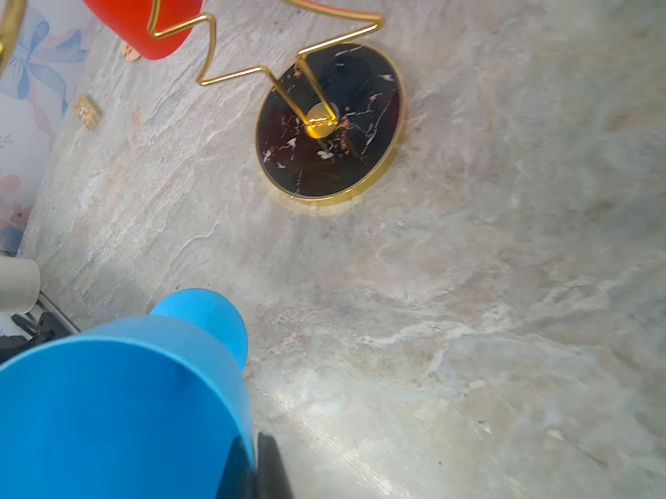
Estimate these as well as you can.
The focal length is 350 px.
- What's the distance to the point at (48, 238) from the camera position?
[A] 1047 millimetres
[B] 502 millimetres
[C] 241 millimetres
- B
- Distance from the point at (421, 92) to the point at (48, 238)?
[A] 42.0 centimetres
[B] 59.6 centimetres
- B
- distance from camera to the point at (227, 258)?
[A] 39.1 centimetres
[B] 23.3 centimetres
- A
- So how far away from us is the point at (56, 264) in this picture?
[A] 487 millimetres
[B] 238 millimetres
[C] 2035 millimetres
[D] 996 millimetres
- A
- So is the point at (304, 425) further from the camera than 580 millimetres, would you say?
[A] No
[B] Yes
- A
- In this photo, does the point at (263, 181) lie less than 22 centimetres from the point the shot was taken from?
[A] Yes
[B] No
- B
